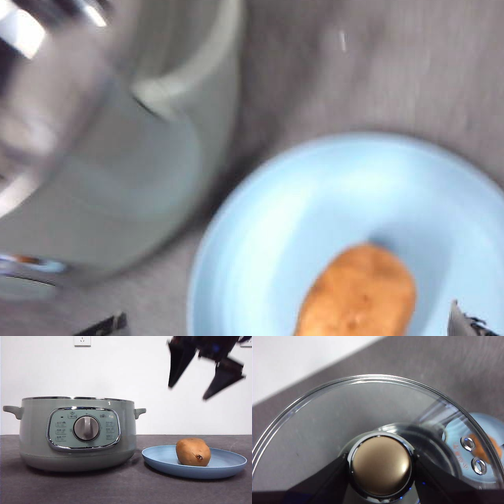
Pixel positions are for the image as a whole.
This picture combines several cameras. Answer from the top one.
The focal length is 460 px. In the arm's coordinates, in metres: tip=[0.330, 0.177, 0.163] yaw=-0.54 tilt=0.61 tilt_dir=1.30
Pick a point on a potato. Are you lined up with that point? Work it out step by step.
Potato: pixel (351, 331)
Going straight down, the gripper lands at: (326, 331)
Offset right in the image ≈ 0.013 m
Offset up in the image ≈ 0.001 m
Image right, in the arm's axes = (cos(yaw), sin(yaw)) = (cos(-0.54), sin(-0.54)) = (0.858, -0.514)
Image up, in the arm's axes = (-sin(yaw), cos(yaw)) = (0.514, 0.858)
Move = offset right × image right + offset up × image up = 0.013 × (0.858, -0.514) + 0.001 × (0.514, 0.858) = (0.012, -0.006) m
New position = tip + move = (0.330, 0.177) + (0.012, -0.006) = (0.342, 0.171) m
Distance to move = √(0.012² + (-0.006)²) = 0.013 m
Lined up (within 0.02 m)? 0.013 < 0.02, so yes
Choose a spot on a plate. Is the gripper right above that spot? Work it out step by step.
Plate: pixel (265, 249)
Going straight down, the gripper lands at: (326, 331)
Offset right in the image ≈ -0.043 m
Offset up in the image ≈ 0.051 m
Image right, in the arm's axes = (cos(yaw), sin(yaw)) = (cos(-0.54), sin(-0.54)) = (0.858, -0.514)
Image up, in the arm's axes = (-sin(yaw), cos(yaw)) = (0.514, 0.858)
Move = offset right × image right + offset up × image up = -0.043 × (0.858, -0.514) + 0.051 × (0.514, 0.858) = (-0.011, 0.066) m
New position = tip + move = (0.330, 0.177) + (-0.011, 0.066) = (0.319, 0.243) m
Distance to move = √((-0.011)² + 0.066²) = 0.067 m
Lined up (within 0.02 m)? 0.067 ≥ 0.02, so no
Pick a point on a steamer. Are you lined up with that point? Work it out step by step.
Steamer: pixel (163, 146)
Going straight down, the gripper lands at: (326, 331)
Offset right in the image ≈ -0.076 m
Offset up in the image ≈ 0.087 m
Image right, in the arm's axes = (cos(yaw), sin(yaw)) = (cos(-0.54), sin(-0.54)) = (0.858, -0.514)
Image up, in the arm's axes = (-sin(yaw), cos(yaw)) = (0.514, 0.858)
Move = offset right × image right + offset up × image up = -0.076 × (0.858, -0.514) + 0.087 × (0.514, 0.858) = (-0.020, 0.114) m
New position = tip + move = (0.330, 0.177) + (-0.020, 0.114) = (0.310, 0.291) m
Distance to move = √((-0.020)² + 0.114²) = 0.116 m
Lined up (within 0.02 m)? 0.116 ≥ 0.02, so no
